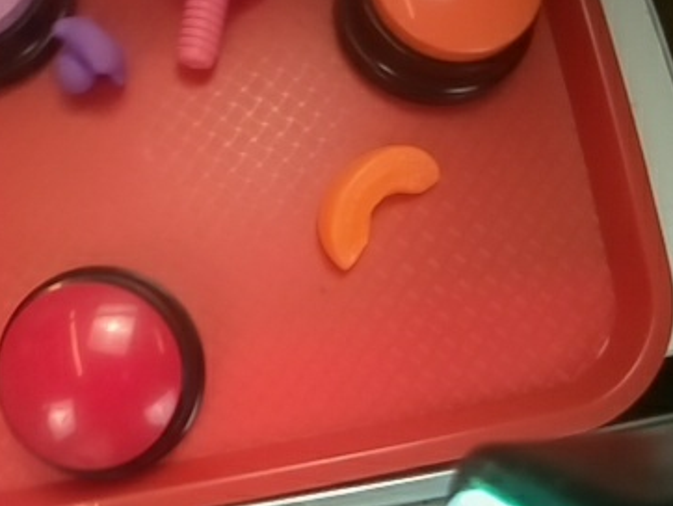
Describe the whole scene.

A red tray with a textured surface holds several colorful items. There are round domed buttons with black bases, a curved orange piece, a ridged pink piece and a small purple piece. A dark, blurry object with a teal glow shows at the bottom right edge.

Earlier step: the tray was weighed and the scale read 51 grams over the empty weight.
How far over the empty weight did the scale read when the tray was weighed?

The scale read 51 grams over the empty weight.

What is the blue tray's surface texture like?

The tray is red, with a crosshatched texture.

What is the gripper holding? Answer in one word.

Nothing

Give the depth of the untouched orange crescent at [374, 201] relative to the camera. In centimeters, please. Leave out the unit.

27.0

